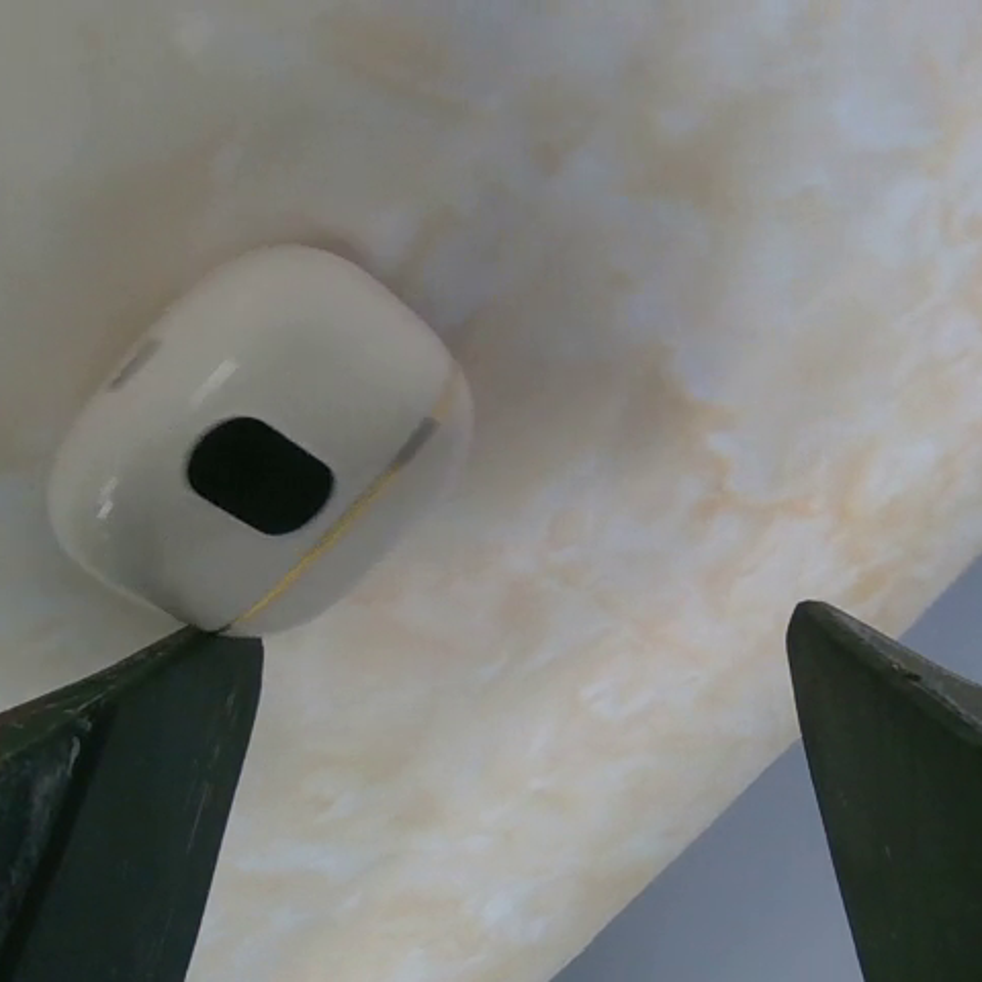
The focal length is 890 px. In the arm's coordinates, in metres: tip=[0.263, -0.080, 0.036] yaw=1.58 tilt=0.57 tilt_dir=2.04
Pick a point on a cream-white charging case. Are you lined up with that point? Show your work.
Cream-white charging case: at (266, 444)
Spot straight below the gripper: (462, 542)
Offset right in the picture ≈ -0.034 m
Offset up in the picture ≈ 0.043 m
Picture right, in the arm's axes = (cos(yaw), sin(yaw)) = (cos(1.58), sin(1.58)) = (-0.009, 1.000)
Picture up, in the arm's axes = (-sin(yaw), cos(yaw)) = (-1.000, -0.009)
Move = offset right * picture right + offset up * picture up = -0.034 * (-0.009, 1.000) + 0.043 * (-1.000, -0.009) = (-0.043, -0.034) m
New position = tip + move = (0.263, -0.080) + (-0.043, -0.034) = (0.220, -0.114) m
Distance to move = sqrt((-0.043)^2 + (-0.034)^2) = 0.055 m
Lined up (within 0.02 m)? 0.055 >= 0.02, so no
